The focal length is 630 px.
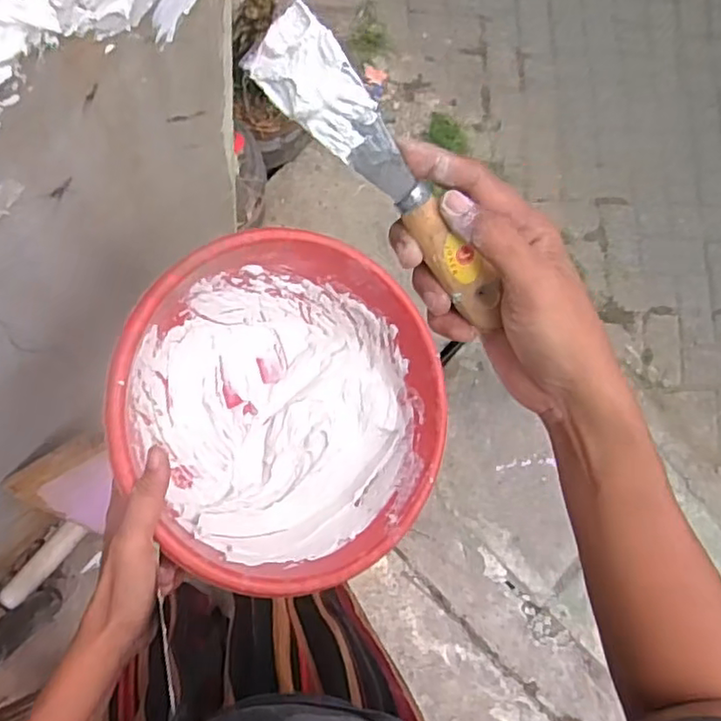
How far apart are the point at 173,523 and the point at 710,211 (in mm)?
1626

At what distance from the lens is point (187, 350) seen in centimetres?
49.7

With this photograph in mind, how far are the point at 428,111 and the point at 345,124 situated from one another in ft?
4.600

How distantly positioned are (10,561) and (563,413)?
1.089 meters

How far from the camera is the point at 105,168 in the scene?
389mm

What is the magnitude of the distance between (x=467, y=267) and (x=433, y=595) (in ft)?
3.933

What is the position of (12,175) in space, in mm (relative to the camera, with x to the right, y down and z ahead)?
(-173, -92, 316)

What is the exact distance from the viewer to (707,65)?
66.19 inches

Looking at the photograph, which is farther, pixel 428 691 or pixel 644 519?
pixel 428 691

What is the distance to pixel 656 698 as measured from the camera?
345mm

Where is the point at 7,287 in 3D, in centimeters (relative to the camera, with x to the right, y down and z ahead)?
(-22.0, -4.6, 39.4)

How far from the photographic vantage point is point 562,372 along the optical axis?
0.281 metres

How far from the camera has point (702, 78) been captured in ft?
5.502

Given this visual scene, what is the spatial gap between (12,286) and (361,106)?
0.857ft

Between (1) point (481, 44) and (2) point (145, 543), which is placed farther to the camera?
(1) point (481, 44)

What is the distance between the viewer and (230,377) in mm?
515

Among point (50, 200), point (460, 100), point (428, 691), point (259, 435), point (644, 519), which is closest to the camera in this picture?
point (644, 519)

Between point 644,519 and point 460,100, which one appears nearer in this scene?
point 644,519

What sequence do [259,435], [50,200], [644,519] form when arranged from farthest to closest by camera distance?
[259,435] > [50,200] > [644,519]

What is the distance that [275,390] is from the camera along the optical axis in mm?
530

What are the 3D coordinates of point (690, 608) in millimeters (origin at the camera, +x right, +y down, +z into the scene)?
(174, 130, 329)

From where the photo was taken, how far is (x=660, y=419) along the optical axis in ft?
5.172

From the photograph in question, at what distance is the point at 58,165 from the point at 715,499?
5.327 feet
